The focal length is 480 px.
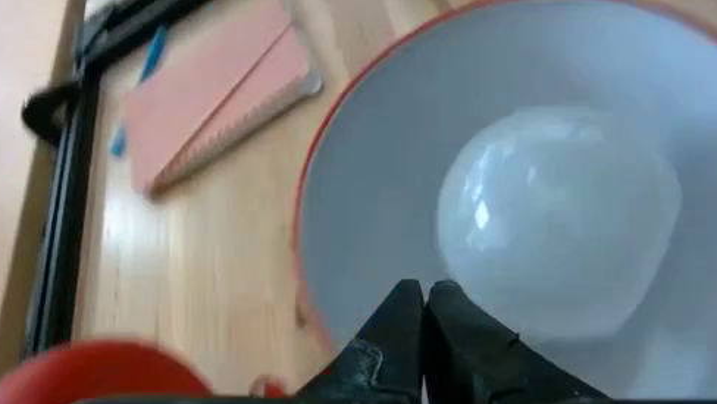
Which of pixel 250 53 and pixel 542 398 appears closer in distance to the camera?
pixel 542 398

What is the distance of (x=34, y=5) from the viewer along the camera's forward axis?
84.1cm

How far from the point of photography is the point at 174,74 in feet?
1.482

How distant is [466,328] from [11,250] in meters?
0.593

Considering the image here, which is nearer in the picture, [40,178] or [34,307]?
[34,307]

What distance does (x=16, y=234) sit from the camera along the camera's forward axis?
532 millimetres

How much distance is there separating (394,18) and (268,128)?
0.127 meters

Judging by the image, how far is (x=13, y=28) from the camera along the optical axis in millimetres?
835

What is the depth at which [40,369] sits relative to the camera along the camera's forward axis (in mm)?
179

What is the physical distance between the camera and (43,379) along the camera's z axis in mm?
176

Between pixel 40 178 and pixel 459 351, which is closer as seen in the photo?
pixel 459 351

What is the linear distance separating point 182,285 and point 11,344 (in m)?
0.262

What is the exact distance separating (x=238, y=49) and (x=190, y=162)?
111 mm

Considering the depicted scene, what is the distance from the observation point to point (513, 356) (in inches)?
2.61

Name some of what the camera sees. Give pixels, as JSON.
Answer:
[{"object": "white lightbulb", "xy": [554, 224]}]

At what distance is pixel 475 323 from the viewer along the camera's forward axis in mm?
78

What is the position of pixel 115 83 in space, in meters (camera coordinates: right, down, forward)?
(-0.257, -0.126, 0.520)

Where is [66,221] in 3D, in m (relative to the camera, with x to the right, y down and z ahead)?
(-0.256, 0.017, 0.429)
